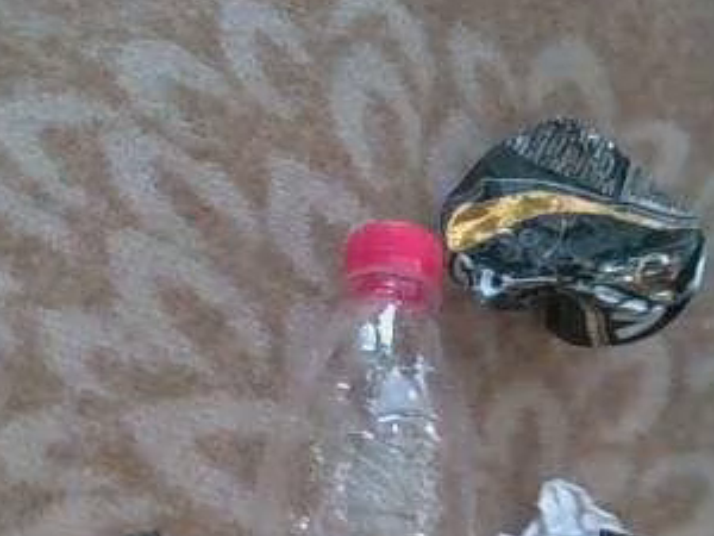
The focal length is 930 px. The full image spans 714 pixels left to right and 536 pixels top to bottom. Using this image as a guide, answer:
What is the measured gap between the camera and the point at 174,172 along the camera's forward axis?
0.333 metres

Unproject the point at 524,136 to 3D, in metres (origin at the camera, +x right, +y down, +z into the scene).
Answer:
(0.065, -0.051, 0.370)

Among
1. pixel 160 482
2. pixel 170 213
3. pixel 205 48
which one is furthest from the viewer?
pixel 205 48

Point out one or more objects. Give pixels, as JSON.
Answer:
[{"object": "clear bottle", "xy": [377, 449]}]

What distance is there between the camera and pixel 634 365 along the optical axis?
0.372 m

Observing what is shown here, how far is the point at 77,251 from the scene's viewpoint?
0.308 m

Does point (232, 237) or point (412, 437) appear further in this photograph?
point (232, 237)

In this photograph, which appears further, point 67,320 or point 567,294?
point 567,294

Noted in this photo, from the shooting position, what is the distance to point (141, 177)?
0.327 meters

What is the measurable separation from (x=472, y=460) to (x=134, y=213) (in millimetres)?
146

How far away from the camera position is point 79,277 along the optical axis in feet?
0.999

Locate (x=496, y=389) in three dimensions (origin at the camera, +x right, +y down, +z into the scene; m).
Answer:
(0.052, 0.045, 0.345)

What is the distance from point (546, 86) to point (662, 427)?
0.155 metres

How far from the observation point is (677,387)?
1.235ft

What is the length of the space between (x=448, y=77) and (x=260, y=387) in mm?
164

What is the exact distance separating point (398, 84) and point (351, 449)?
163 mm

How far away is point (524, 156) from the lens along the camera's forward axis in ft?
1.195

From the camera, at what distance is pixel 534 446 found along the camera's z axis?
341 mm
